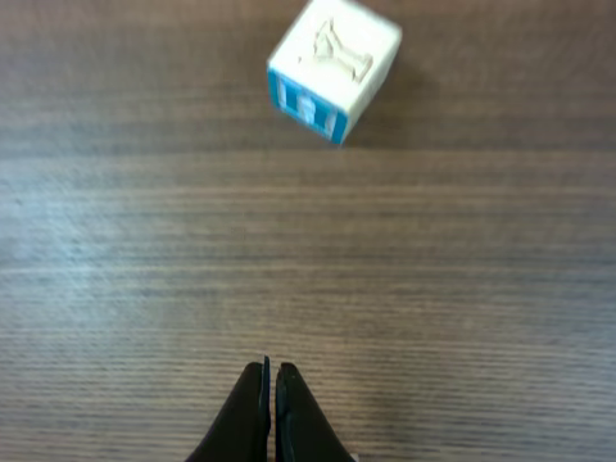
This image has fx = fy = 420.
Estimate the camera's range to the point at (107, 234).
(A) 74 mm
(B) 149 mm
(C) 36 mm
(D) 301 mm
(B)
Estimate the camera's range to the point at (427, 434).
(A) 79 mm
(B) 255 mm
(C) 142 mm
(C)
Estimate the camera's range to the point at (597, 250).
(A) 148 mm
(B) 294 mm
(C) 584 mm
(A)
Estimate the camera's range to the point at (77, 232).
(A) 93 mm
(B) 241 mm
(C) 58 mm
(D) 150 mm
(D)
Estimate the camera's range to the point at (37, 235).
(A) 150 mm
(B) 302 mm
(A)
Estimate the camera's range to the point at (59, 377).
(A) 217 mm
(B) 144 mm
(B)
